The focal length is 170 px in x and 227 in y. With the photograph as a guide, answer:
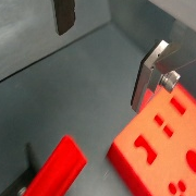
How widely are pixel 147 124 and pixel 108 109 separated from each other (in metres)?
0.10

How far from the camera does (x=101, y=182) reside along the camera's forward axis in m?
0.33

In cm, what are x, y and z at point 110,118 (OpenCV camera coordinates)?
(2.9, 3.5, 40.2)

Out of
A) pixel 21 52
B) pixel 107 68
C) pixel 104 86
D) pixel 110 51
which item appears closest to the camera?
pixel 21 52

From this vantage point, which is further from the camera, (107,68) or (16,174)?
(107,68)

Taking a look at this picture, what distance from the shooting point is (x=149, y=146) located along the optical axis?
0.33m

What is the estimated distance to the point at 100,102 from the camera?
16.40 inches

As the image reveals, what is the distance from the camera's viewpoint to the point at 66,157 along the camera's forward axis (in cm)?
23.1

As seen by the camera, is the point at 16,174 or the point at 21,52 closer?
the point at 16,174

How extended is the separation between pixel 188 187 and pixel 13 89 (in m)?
0.38

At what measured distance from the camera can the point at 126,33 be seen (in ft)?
1.88

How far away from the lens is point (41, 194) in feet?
0.75

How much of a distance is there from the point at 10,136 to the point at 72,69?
0.20 m

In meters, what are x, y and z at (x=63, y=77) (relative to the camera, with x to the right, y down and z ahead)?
(-0.087, -0.038, 0.425)

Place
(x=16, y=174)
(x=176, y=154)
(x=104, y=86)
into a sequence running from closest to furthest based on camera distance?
(x=16, y=174)
(x=176, y=154)
(x=104, y=86)

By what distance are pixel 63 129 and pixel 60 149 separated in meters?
0.13

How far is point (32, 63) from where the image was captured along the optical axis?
0.42 metres

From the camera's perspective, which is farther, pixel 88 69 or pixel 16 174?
pixel 88 69

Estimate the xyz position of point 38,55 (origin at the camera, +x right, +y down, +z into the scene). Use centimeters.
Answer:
(-15.1, -8.0, 42.3)

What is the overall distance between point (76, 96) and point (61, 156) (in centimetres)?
18.9

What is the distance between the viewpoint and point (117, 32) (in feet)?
1.89

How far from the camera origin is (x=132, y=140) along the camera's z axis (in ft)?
1.07

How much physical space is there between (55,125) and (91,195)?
127 mm
